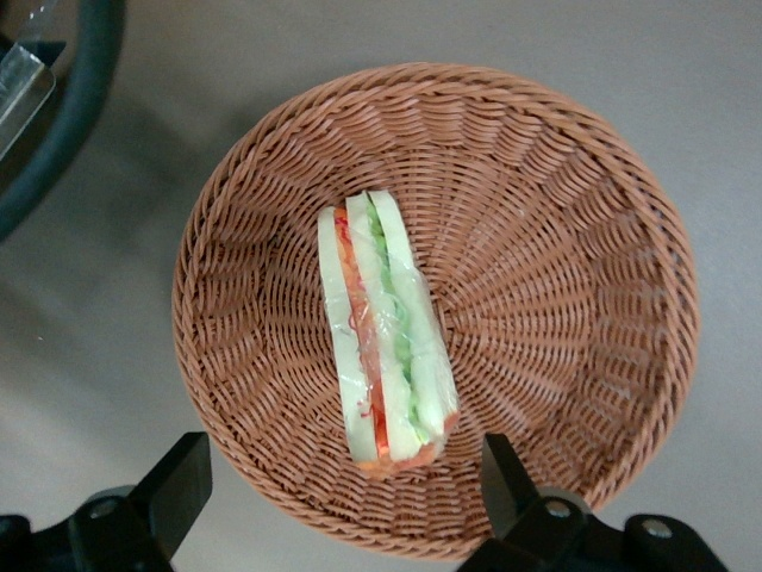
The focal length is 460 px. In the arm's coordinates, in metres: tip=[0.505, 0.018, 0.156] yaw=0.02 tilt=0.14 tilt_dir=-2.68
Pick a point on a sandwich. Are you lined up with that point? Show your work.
Sandwich: at (385, 333)
Where the gripper would land: (368, 388)
Error right in the picture ~ 0.005 m
Error up in the picture ~ 0.020 m
Picture right, in the arm's axes = (cos(yaw), sin(yaw)) = (cos(0.02), sin(0.02)) = (1.000, 0.020)
Picture up, in the arm's axes = (-sin(yaw), cos(yaw)) = (-0.020, 1.000)
Move = error right * picture right + error up * picture up = 0.005 * (1.000, 0.020) + 0.020 * (-0.020, 1.000) = (0.005, 0.020) m
Goal = tip + move = (0.505, 0.018) + (0.005, 0.020) = (0.510, 0.038) m
Length of the move = sqrt(0.005**2 + 0.020**2) = 0.021 m
Lined up (within 0.02 m)? 0.021 >= 0.02, so no
